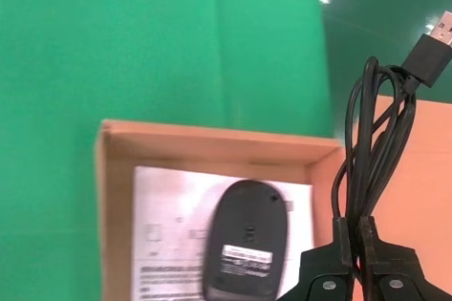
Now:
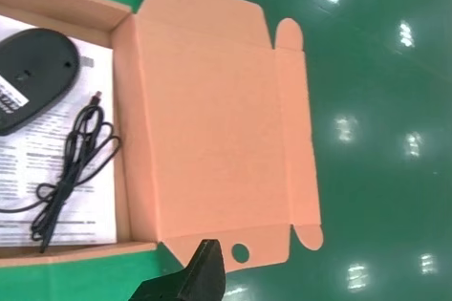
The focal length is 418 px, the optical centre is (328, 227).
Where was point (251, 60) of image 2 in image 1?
out of view
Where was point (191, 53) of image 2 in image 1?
[404, 180]
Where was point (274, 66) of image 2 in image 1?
out of view
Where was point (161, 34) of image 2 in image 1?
hidden
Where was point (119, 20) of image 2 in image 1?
[325, 154]
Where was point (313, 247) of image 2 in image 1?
out of view
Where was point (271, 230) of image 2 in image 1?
out of view
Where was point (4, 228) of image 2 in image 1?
out of view
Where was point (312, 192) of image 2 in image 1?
out of view
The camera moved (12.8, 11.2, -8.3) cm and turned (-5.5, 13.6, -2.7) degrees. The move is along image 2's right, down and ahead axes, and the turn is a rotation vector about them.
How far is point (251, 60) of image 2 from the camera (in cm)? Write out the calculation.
Match in image 1: out of view, so can't triangulate
Depth ≈ 49.4 cm
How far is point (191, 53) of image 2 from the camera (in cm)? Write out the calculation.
Match in image 1: (404, 180)
Lens distortion: small
With the camera's turn undone = (404, 180) rotated by (5.5, -13.6, 2.7) degrees = (307, 141)
Disparity in x = 307 - 191 = 116 px
Pixels from centre = 307 - 328 = -21 px
Depth = (focal length * move right - pixels from centre * move ahead) / disparity = (418 * 12.8 - (-21) * (-8.3)) / 116 = (5350.4 - 174.3) / 116 = 5176.1 / 116 = 44.6 cm
